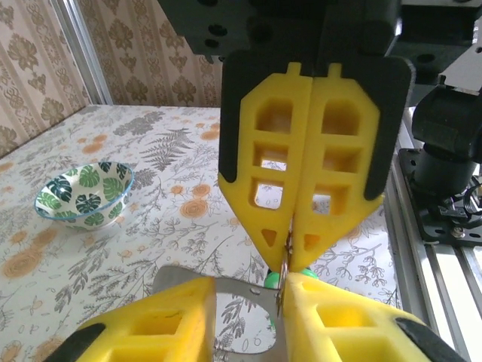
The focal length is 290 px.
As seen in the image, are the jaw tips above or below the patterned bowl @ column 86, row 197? below
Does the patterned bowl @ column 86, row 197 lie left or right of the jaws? left
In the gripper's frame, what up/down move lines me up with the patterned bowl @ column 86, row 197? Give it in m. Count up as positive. -0.137
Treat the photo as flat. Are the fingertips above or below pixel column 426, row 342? above
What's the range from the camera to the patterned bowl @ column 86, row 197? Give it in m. 0.429
